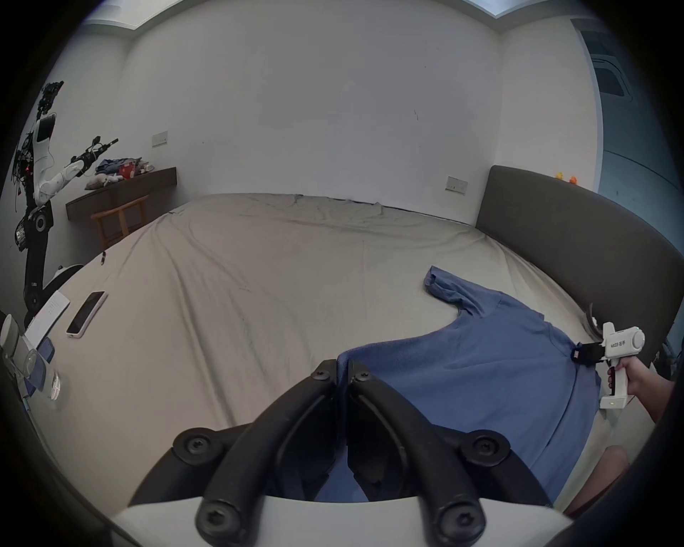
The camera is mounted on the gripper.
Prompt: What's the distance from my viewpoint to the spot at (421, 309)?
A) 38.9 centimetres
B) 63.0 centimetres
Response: A

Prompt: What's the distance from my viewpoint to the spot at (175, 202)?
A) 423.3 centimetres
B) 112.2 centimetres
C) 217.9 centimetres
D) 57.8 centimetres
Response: B

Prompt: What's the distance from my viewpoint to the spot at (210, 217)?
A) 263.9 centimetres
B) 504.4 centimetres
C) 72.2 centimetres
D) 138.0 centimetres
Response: C

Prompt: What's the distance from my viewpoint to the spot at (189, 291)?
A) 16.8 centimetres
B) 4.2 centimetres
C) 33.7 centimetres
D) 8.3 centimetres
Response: C

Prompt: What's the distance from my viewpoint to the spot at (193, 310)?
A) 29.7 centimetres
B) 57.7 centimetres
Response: A

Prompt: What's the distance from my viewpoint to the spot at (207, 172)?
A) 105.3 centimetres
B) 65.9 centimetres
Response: A

